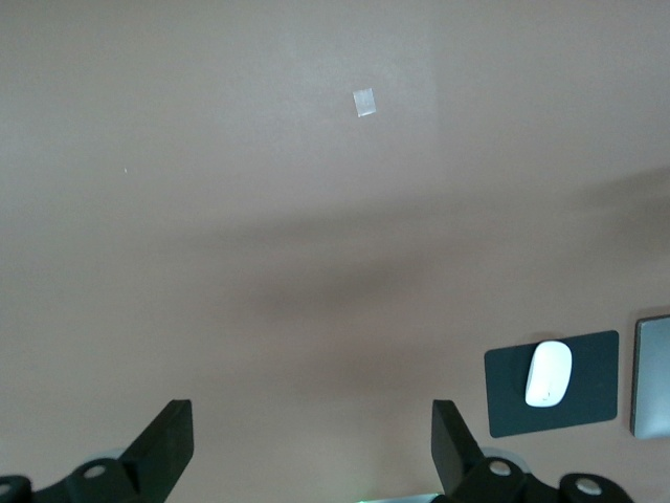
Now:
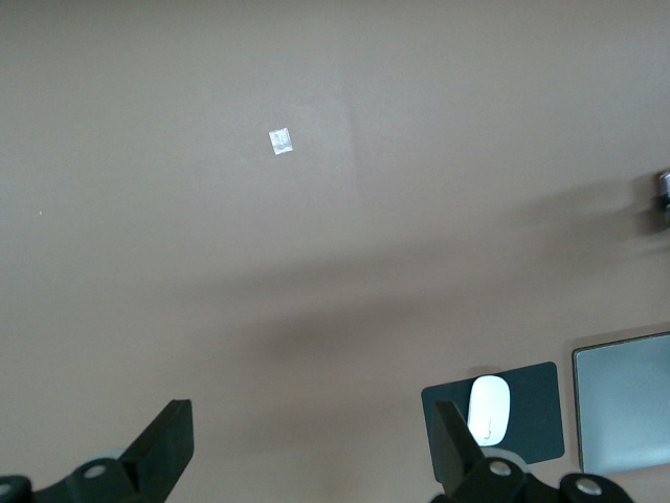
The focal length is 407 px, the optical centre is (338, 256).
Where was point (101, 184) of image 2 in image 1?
[183, 143]
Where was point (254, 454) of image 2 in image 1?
[322, 406]
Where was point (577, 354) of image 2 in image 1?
[641, 324]
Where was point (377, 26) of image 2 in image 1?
out of view
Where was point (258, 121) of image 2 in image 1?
[342, 80]
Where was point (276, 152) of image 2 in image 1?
[359, 114]
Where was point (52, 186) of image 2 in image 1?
[136, 144]
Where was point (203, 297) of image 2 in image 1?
[280, 257]
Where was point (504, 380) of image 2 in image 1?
[566, 346]
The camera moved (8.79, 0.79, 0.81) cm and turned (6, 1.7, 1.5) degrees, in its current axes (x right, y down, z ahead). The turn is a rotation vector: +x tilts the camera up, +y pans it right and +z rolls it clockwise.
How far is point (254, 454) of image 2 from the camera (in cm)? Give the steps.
Match in image 1: (322, 406)
Lens distortion: small
Without the rotation = (322, 406) rotated by (-6, -1.7, -1.5) degrees = (314, 457)
Disparity in x = 314 − 254 = 60 px
Pixels from centre = 314 − 338 = -24 px
Depth = (focal length × move right − pixels from centre × move ahead) / disparity = (407 × 8.79 − (-24) × 0.81) / 60 = (3577.53 − (-19.44)) / 60 = 3596.97 / 60 = 59.9 cm
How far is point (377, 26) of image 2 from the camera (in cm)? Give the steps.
Match in image 1: out of view, so can't triangulate
Estimated depth ≈ 50.6 cm
